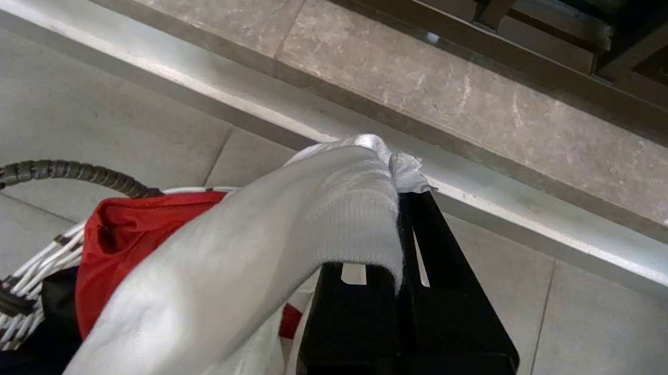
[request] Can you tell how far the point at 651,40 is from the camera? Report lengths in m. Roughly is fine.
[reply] 0.33 metres
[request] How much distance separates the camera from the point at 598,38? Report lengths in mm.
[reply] 391 millimetres
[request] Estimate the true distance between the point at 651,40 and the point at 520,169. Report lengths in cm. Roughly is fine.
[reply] 16 centimetres
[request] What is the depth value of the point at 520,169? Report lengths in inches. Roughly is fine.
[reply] 17 inches
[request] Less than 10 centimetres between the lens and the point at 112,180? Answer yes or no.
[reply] no
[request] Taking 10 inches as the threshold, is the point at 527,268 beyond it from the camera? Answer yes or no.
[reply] yes
